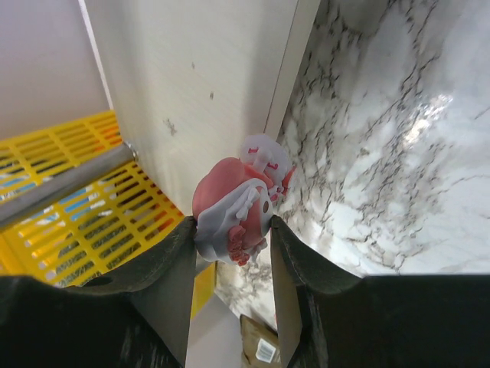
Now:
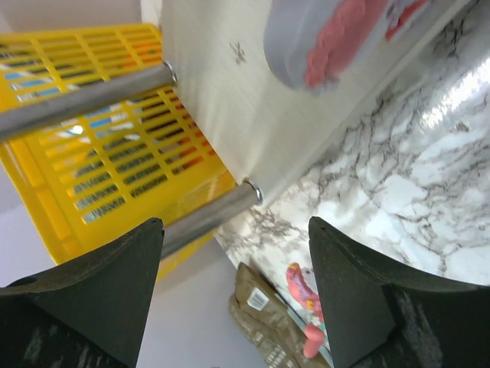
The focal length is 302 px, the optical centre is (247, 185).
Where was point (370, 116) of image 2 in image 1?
[298, 156]
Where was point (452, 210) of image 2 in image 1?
[386, 224]
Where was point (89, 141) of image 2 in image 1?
[65, 224]
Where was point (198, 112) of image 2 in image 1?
[159, 180]
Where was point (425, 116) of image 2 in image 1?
[335, 147]
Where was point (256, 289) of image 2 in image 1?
[261, 340]
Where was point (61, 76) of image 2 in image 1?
[37, 171]
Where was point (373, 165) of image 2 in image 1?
[314, 197]
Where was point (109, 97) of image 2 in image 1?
[78, 182]
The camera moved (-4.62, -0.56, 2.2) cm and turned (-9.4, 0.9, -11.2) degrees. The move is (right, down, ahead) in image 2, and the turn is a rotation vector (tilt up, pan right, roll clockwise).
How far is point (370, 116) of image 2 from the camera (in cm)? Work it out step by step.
Match in image 1: (298, 156)
Lens distortion: small
With the camera's turn undone = (298, 156) rotated by (9.4, -0.9, 11.2) degrees = (304, 116)
Parallax in x = 304 - 370 = -66 px
Pixels from centre = 304 - 247 = 57 px
Depth = (focal length × move right - pixels from centre × move ahead) / parallax = (302 × (-4.62) - 57 × 2.2) / (-66) = (-1395.24 - 125.4) / (-66) = -1520.64 / (-66) = 23.0 cm
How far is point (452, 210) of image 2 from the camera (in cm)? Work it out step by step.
Match in image 1: (386, 224)
Lens distortion: small
With the camera's turn undone = (386, 224) rotated by (9.4, -0.9, 11.2) degrees = (373, 200)
Parallax in x = 373 - 452 = -79 px
Pixels from centre = 373 - 247 = 126 px
Depth = (focal length × move right - pixels from centre × move ahead) / parallax = (302 × (-4.62) - 126 × 2.2) / (-79) = (-1395.24 - 277.2) / (-79) = -1672.44 / (-79) = 21.2 cm
